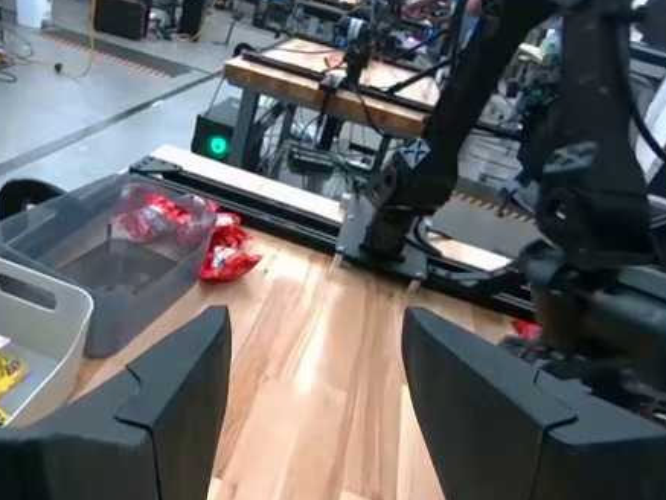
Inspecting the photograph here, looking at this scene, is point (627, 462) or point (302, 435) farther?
point (302, 435)

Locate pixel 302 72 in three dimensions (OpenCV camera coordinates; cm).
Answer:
(-11.4, -64.4, 178.3)

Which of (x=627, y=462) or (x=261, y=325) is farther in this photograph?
(x=261, y=325)

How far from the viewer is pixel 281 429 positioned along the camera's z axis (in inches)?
16.41

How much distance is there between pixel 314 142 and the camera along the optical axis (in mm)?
2914

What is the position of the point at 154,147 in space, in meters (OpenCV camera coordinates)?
(-1.129, -0.652, 3.014)

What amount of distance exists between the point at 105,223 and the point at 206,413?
559mm

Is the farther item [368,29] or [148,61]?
[148,61]

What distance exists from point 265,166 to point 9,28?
3.48 meters

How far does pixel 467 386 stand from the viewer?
0.08 meters

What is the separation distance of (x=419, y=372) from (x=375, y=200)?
0.57 meters

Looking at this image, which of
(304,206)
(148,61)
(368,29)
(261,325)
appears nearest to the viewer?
(261,325)

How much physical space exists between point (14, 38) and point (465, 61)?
489.8cm

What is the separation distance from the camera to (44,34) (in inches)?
173.88

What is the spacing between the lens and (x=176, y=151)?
81.0 cm

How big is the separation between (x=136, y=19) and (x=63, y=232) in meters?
5.18

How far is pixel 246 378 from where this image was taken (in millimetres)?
453

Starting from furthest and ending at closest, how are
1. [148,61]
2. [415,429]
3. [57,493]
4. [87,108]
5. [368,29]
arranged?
[148,61] > [87,108] > [368,29] > [415,429] > [57,493]

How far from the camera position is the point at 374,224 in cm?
67.6

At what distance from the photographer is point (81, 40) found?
4.57 metres

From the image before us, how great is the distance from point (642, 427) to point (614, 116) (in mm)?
398

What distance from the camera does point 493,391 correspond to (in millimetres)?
73

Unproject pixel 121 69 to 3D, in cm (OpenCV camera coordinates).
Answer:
(-189.9, -162.3, 422.1)
